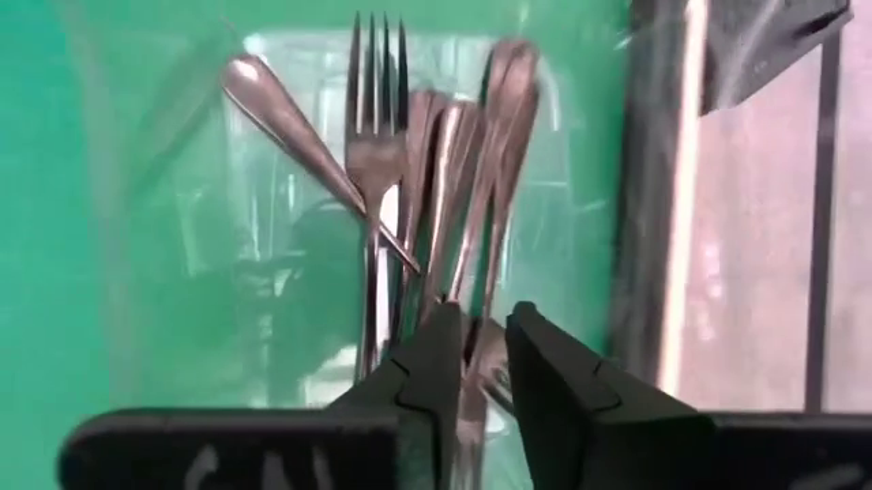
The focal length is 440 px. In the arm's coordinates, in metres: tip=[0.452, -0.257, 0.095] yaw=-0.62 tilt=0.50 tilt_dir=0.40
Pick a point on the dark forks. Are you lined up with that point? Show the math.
Dark forks: pixel (443, 174)
Going straight down, the gripper lands at: (415, 302)
Gap right in the picture ≈ 0.010 m
Gap up in the picture ≈ 0.053 m
Picture right, in the arm's axes = (cos(yaw), sin(yaw)) = (cos(-0.62), sin(-0.62)) = (0.814, -0.581)
Picture up, in the arm's axes = (-sin(yaw), cos(yaw)) = (0.581, 0.814)
Move = gap right × picture right + gap up × picture up = 0.010 × (0.814, -0.581) + 0.053 × (0.581, 0.814) = (0.039, 0.037) m
Target = tip + move = (0.452, -0.257) + (0.039, 0.037) = (0.491, -0.220) m
Distance to move = √(0.039² + 0.037²) = 0.054 m
Lined up (within 0.02 m)? 0.054 ≥ 0.02, so no
